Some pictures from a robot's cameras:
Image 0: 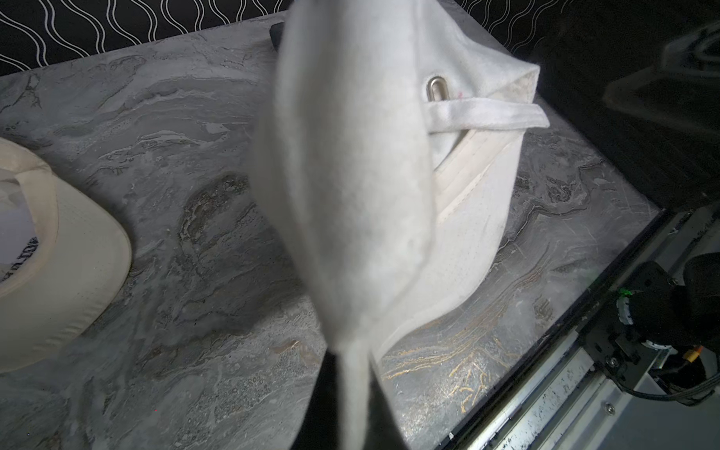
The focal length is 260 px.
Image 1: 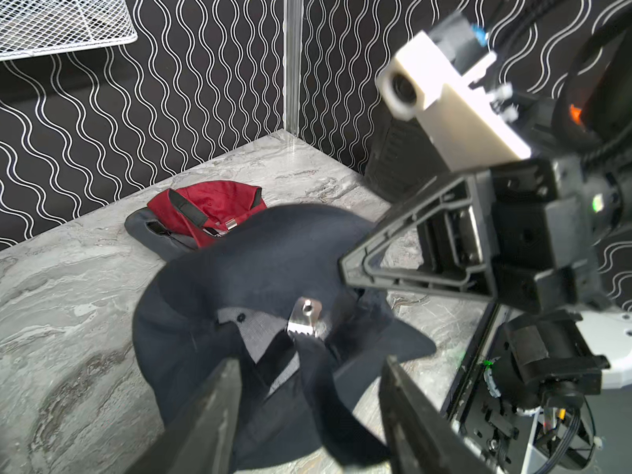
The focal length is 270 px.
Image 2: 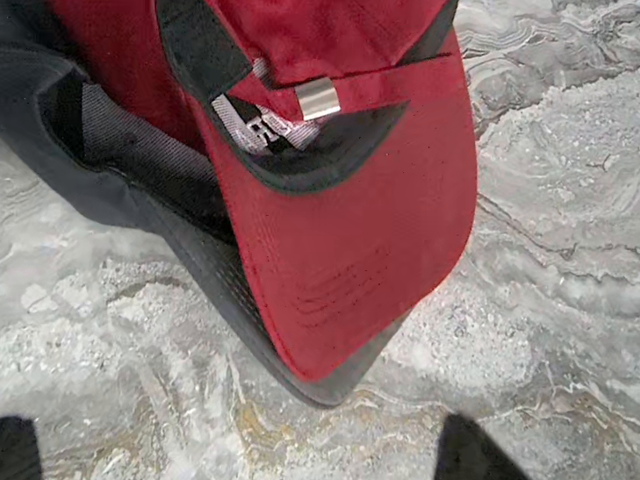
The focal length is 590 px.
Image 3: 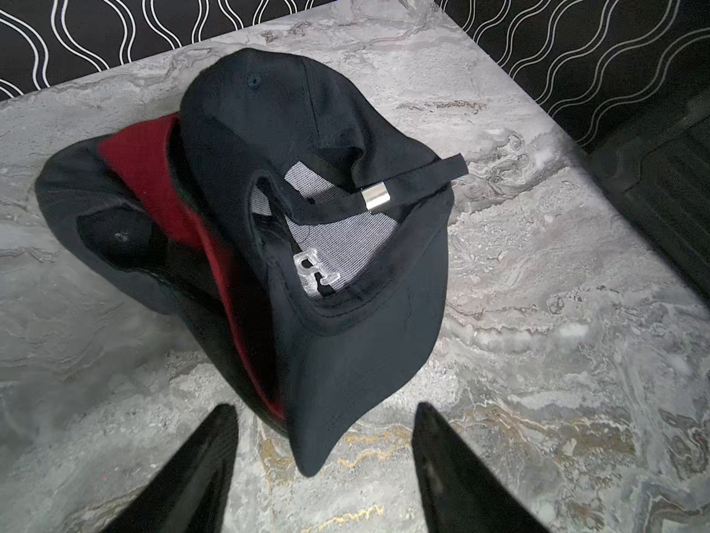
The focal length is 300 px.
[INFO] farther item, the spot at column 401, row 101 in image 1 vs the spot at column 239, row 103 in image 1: the spot at column 239, row 103 in image 1
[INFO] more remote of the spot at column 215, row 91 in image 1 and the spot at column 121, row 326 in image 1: the spot at column 215, row 91 in image 1
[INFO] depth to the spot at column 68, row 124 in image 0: 35.0 centimetres
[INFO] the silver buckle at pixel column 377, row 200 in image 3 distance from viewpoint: 22.4 centimetres
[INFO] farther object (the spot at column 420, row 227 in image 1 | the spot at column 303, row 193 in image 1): the spot at column 303, row 193 in image 1
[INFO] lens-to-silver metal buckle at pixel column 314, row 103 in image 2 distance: 30.3 centimetres
